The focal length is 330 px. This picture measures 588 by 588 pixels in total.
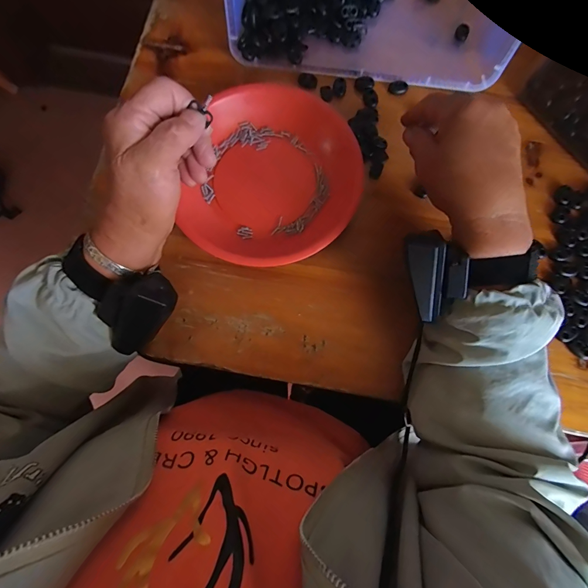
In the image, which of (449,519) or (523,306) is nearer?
(449,519)

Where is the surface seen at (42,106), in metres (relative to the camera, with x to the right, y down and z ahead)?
(-0.938, -0.700, 1.246)

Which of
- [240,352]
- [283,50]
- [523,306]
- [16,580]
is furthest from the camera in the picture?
[283,50]

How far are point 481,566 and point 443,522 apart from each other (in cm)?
3.8

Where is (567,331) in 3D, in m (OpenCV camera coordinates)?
(0.270, 0.037, 0.330)

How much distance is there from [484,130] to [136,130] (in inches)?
9.49

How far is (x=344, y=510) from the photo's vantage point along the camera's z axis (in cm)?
21.4

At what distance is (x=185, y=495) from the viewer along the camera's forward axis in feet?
0.680

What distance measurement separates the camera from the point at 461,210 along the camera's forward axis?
0.832 feet

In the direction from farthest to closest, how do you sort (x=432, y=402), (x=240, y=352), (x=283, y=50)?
(x=283, y=50), (x=240, y=352), (x=432, y=402)

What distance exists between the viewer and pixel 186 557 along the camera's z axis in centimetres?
16.8

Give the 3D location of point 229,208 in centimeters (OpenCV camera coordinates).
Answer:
(-6.9, -9.2, 35.7)

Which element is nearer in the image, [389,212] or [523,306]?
[523,306]

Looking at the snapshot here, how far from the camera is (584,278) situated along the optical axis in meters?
0.340

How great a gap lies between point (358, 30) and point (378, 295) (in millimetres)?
315

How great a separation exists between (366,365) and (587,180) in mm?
313

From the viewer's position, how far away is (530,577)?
0.175 metres

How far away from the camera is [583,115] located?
35.7cm

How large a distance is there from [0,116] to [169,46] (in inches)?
51.94

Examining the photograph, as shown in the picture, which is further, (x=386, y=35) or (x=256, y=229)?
(x=386, y=35)

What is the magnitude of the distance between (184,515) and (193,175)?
0.243 m

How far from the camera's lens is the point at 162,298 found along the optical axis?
0.238 meters

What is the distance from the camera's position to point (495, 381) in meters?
0.249
